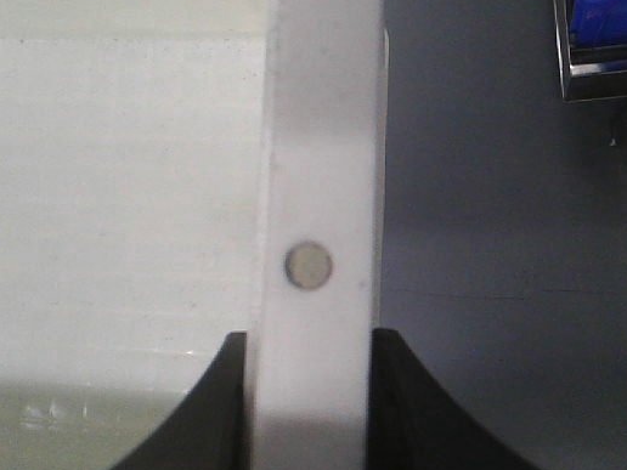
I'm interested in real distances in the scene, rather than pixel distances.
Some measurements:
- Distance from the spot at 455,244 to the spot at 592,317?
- 25.1 cm
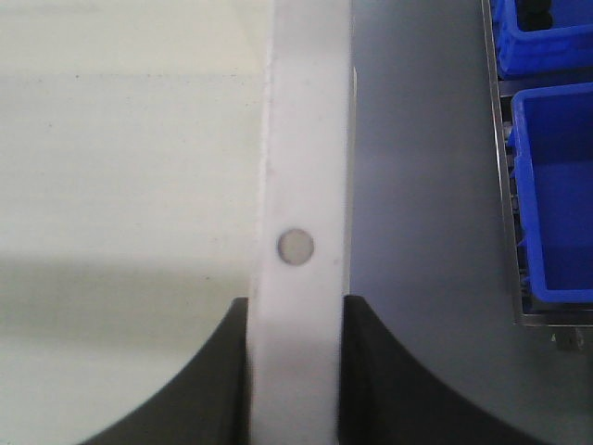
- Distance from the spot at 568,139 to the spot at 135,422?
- 100.2 cm
